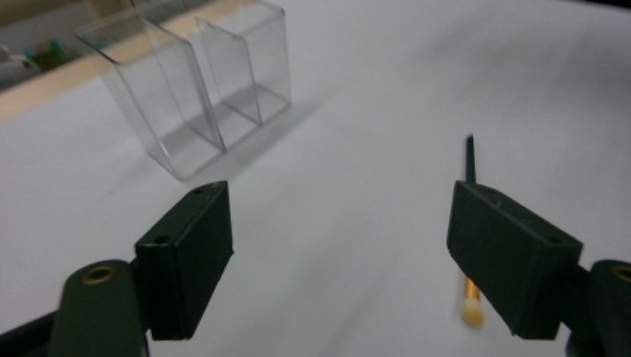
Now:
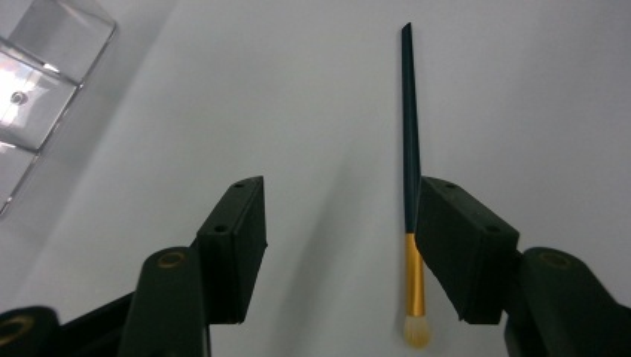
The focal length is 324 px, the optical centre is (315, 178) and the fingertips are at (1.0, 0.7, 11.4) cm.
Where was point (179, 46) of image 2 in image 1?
[326, 120]
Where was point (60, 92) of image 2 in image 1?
[245, 124]
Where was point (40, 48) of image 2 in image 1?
[241, 104]
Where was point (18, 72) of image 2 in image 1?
[225, 111]
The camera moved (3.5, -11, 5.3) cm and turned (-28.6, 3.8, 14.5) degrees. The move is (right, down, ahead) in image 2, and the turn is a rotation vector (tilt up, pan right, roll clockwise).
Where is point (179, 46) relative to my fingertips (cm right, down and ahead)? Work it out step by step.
Same point in image 1: (326, 120)
Lens distortion: small
Corrected for the turn = (326, 120) rotated by (28.6, -3.8, -14.5) degrees = (261, -78)
Disparity in y = -78 - 46 = -124 px
Pixels from centre = -78 - 178 = -256 px
Depth = (focal length × move down - pixels from centre × move ahead) / disparity = (324 × (-11) - (-256) × 5.3) / (-124) = (-3564 - (-1356.8)) / (-124) = -2207.2 / (-124) = 17.8 cm
Right of the camera = (x - centre x) × depth / focal length = (179 - 315) × 17.8 / 324 = -7.5 cm
Down from the camera = (y - centre y) × depth / focal length = (46 - 178) × 17.8 / 324 = -7.3 cm
Offset = (right, down, depth) - fingertips = (-7.5, -7.3, 17.8) - (1.0, 0.7, 11.4) = (-8.5, -8.0, 6.4) cm
If I closed now, would that point be between the fingertips? no
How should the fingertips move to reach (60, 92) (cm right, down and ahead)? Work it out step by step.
Same point in image 1: (245, 124)
Lens distortion: small
Corrected for the turn = (245, 124) rotated by (28.6, -3.8, -14.5) degrees = (164, -46)
Disparity in y = -46 - 92 = -138 px
Pixels from centre = -46 - 178 = -224 px
Depth = (focal length × move down - pixels from centre × move ahead) / disparity = (324 × (-11) - (-224) × 5.3) / (-138) = (-3564 - (-1187.2)) / (-138) = -2376.8 / (-138) = 17.2 cm
Right of the camera ≈ -13.7 cm
Down from the camera ≈ -4.6 cm
Offset = (right, down, depth) - fingertips = (-13.7, -4.6, 17.2) - (1.0, 0.7, 11.4) = (-14.7, -5.3, 5.8) cm
If I closed now, would that point be between the fingertips? no
